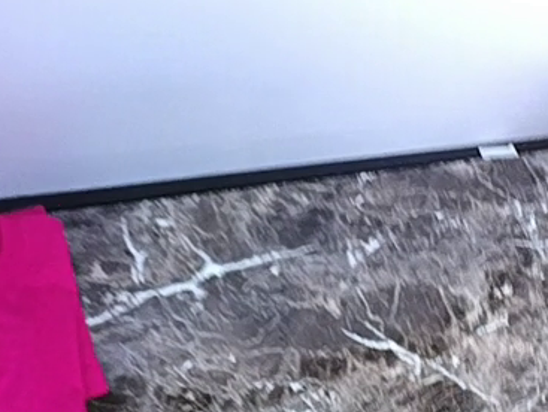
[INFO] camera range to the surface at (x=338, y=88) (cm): 49.3
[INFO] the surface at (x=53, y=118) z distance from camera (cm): 41.9
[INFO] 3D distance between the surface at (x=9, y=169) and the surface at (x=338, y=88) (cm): 33.3
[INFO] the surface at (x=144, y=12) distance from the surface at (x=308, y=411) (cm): 34.6
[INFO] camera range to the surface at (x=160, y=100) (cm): 44.1
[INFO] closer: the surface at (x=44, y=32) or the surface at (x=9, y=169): surface at (x=44, y=32)
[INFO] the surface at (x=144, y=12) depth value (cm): 36.3
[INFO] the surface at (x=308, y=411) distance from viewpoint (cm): 40.4
